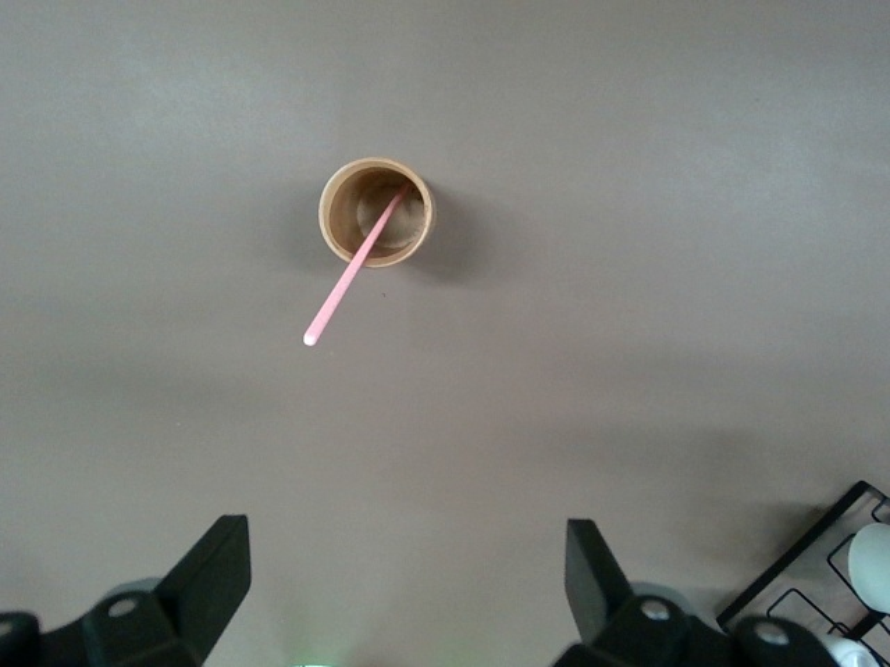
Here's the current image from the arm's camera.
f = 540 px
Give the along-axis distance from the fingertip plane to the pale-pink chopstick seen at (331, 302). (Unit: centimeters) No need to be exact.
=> Approx. 20 cm
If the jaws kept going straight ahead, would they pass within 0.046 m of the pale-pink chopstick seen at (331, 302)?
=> No
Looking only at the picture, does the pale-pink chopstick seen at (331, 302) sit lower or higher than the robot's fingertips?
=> Higher
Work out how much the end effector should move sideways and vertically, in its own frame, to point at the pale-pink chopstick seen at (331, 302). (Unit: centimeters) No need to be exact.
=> Left 6 cm, then up 6 cm
